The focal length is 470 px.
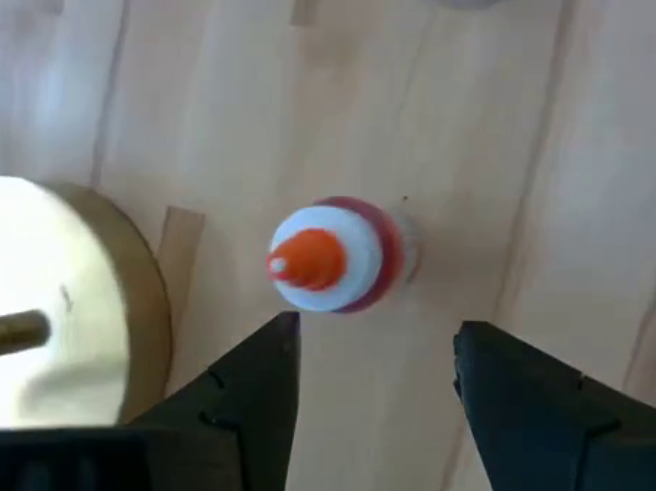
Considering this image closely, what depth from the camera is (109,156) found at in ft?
0.815

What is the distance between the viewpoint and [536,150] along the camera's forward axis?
19.1cm

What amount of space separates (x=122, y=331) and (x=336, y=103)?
141mm

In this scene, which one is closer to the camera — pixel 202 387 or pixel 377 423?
pixel 202 387

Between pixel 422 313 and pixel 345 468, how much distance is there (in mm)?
82

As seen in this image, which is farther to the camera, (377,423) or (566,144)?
(377,423)

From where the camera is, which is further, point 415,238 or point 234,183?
point 234,183

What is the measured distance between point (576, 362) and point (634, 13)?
14.0cm

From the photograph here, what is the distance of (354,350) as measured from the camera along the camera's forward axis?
0.214 m

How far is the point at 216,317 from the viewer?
0.765ft

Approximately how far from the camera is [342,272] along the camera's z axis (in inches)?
4.62

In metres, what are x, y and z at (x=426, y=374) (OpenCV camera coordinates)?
(0.044, 0.057, 0.205)

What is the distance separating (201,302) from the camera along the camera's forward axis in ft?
0.772

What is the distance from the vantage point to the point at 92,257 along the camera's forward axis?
215 mm

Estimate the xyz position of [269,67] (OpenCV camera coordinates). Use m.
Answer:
(-0.027, -0.084, 0.223)

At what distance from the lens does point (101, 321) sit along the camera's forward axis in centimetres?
21.6

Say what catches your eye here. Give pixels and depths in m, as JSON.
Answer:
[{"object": "upright orange-capped bottle", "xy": [336, 259], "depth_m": 0.116}]

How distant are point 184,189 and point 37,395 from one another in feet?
0.403
